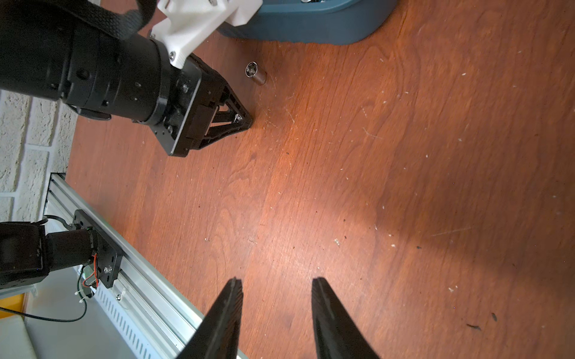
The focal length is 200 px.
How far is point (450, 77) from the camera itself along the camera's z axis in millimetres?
157

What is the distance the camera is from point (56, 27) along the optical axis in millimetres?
109

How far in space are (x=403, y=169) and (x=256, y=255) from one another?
170 millimetres

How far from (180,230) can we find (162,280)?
82 millimetres

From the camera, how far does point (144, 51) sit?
144 millimetres

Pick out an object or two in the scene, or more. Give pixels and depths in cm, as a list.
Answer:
- storage box (311, 27): 17.4 cm

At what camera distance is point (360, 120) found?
7.35 inches

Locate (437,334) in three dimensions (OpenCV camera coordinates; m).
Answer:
(0.119, 0.111, 0.152)

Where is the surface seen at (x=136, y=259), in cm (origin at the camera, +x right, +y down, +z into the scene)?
(-23.8, 12.8, 33.6)

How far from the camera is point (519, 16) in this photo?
0.14 meters

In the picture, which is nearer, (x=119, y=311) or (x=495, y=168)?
(x=495, y=168)

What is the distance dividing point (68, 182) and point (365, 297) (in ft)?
2.23

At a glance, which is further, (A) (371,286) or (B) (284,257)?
(B) (284,257)

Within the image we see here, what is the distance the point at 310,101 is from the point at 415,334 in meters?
0.21

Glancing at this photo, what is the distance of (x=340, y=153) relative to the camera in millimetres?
193

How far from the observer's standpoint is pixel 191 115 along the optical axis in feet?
0.52

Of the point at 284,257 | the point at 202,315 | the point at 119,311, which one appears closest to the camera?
the point at 284,257

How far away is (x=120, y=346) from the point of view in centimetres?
34.0
